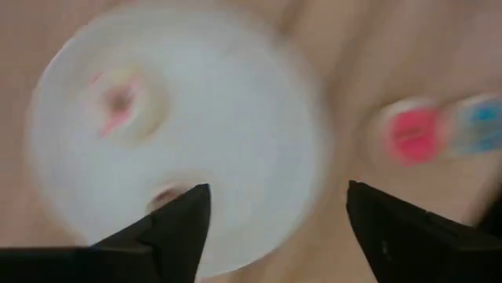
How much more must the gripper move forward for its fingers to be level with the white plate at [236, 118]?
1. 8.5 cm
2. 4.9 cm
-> 1
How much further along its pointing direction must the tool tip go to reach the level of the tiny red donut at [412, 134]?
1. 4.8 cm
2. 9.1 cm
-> 2
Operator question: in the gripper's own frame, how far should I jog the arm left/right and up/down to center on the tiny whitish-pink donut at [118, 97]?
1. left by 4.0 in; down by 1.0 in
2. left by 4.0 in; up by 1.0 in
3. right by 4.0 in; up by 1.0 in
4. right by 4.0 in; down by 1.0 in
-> 2
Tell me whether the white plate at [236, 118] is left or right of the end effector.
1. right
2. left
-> 2
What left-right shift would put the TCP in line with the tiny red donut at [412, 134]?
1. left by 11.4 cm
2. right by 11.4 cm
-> 2
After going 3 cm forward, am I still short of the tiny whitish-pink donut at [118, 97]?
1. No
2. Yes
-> 2
